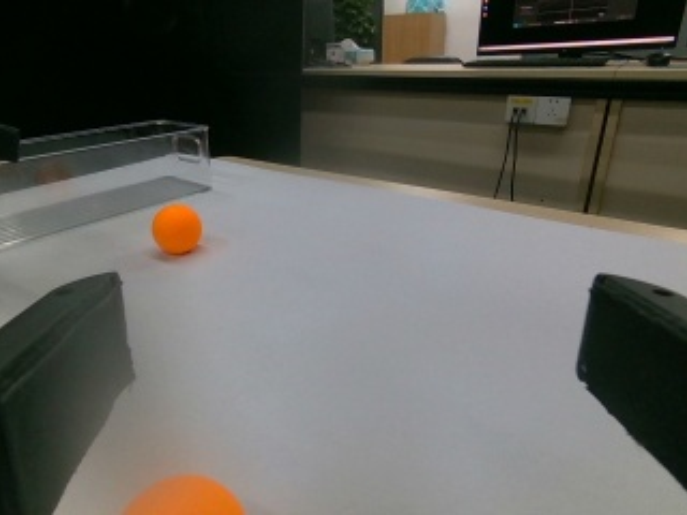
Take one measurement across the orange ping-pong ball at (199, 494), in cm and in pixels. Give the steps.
Real size ≈ 2.6 cm
Opposite edges: (140, 494), (232, 494)
Size in the image = 232 − 140 = 92 px
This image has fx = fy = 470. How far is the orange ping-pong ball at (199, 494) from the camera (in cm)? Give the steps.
Depth = focal length × real size ÷ size in the image = 470 × 2.6 ÷ 92 = 13.3 cm
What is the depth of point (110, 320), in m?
0.08
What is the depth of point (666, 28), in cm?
146.8
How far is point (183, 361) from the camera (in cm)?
24.6
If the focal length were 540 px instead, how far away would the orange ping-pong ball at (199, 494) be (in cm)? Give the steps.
Depth = focal length × real size ÷ size in the image = 540 × 2.6 ÷ 92 = 15.3 cm
